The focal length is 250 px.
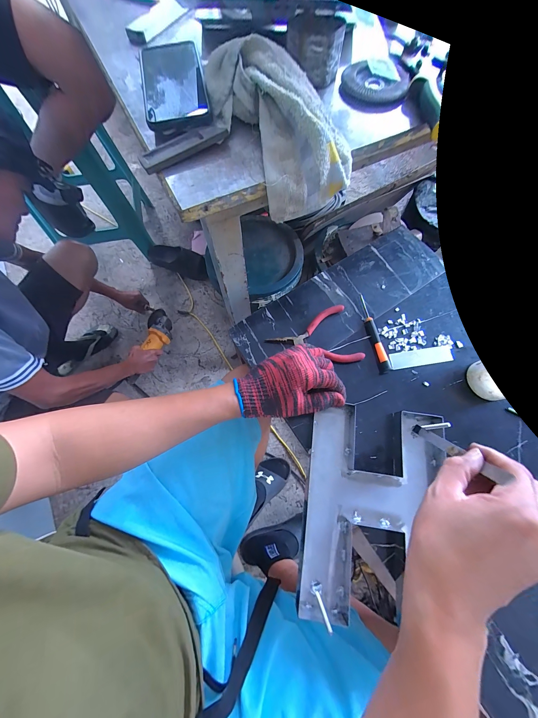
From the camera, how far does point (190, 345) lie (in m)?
1.050

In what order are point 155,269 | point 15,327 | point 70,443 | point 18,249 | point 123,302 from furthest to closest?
point 155,269 → point 123,302 → point 18,249 → point 15,327 → point 70,443

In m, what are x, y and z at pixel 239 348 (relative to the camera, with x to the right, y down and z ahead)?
(-0.049, -0.018, 0.420)

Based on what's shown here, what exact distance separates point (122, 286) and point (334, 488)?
1.192m

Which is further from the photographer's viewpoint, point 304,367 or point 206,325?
point 206,325

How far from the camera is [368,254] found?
47.7cm

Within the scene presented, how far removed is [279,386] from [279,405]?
26mm

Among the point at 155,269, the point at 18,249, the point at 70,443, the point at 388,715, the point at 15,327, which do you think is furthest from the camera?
the point at 155,269

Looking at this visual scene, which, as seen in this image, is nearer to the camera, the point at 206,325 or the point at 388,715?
the point at 388,715

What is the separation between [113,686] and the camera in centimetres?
20.0

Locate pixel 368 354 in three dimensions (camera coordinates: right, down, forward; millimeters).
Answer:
(164, -8, 416)

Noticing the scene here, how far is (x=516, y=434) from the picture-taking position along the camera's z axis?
37.4cm

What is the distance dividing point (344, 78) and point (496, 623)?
2.413 feet

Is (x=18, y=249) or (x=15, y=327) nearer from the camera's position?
(x=15, y=327)

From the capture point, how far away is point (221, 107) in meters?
0.326

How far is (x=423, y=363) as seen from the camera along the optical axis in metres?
0.408

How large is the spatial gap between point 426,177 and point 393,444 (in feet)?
3.387

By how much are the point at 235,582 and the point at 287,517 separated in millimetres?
498

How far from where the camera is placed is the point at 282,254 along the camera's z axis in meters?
0.825

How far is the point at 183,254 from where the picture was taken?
3.733ft

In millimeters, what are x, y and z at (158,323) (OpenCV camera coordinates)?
(-408, -131, 939)

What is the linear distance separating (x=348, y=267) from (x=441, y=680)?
1.593 feet

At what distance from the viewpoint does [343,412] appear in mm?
387
